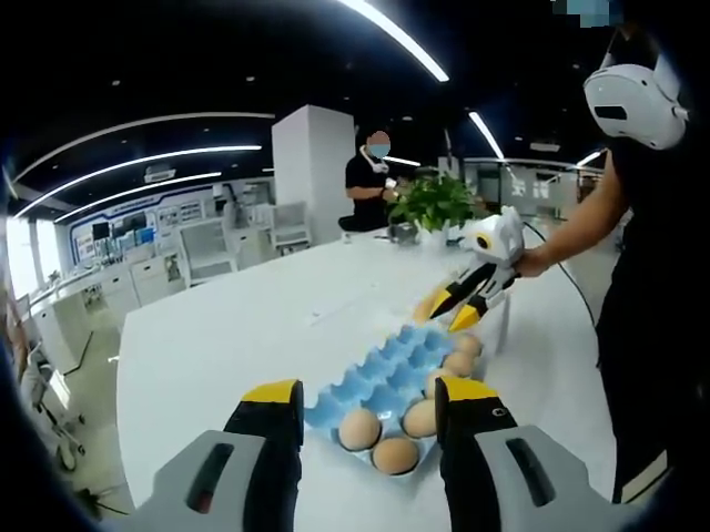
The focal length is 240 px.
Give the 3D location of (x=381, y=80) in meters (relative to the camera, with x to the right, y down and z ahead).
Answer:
(0.263, -2.829, 2.632)

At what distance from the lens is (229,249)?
170.9 centimetres

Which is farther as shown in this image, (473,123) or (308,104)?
(473,123)

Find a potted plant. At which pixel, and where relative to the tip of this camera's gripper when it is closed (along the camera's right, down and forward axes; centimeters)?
(433,202), offset (28.3, -32.7, 76.5)

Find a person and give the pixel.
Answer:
(643, 255)

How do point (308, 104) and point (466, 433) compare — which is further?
point (308, 104)

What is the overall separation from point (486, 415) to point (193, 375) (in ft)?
1.415

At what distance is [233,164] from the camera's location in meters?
5.177

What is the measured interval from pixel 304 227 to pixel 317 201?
24.39 inches

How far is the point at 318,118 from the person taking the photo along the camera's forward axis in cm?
305.4

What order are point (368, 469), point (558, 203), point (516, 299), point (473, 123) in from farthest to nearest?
point (558, 203), point (473, 123), point (516, 299), point (368, 469)

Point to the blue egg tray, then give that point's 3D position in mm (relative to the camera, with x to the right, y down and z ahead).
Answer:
[383,371], at (26, 133, 290)

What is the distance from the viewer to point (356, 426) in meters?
0.187

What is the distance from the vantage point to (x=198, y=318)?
1.635 ft

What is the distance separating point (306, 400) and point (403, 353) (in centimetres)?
15.2

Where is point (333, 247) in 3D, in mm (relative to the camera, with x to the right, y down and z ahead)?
(-148, -116, 1152)

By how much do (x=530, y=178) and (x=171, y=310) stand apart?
6688 millimetres

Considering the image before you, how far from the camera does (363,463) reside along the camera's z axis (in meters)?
0.181

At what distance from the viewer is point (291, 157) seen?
3.399 m

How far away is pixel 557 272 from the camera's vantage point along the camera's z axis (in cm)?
62.0
